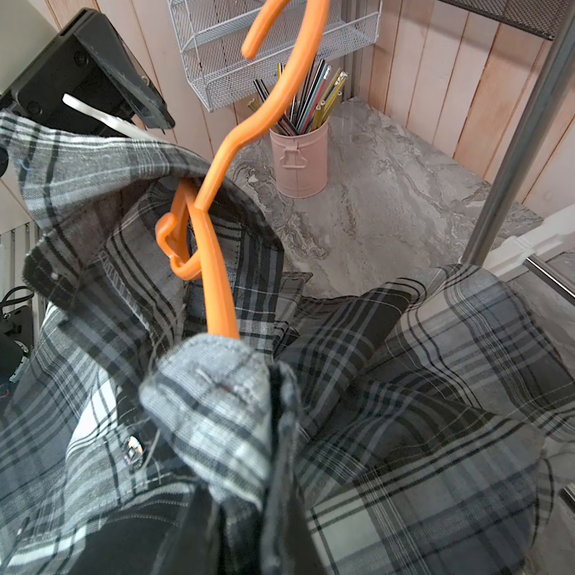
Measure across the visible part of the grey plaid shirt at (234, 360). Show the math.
True size ~ 39.2 cm
Opposite edges: (34, 353), (568, 372)
Size in the image = sqrt((568 - 34)**2 + (372 - 353)**2) = 534 px
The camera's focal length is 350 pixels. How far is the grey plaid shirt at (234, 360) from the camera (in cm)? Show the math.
Distance = focal length * true size / size in the image = 350 * 39.2 / 534 = 25.7 cm
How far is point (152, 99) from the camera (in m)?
0.216
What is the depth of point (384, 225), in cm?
54.7
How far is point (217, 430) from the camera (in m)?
0.077
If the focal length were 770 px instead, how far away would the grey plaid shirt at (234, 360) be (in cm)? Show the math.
Distance = focal length * true size / size in the image = 770 * 39.2 / 534 = 56.5 cm
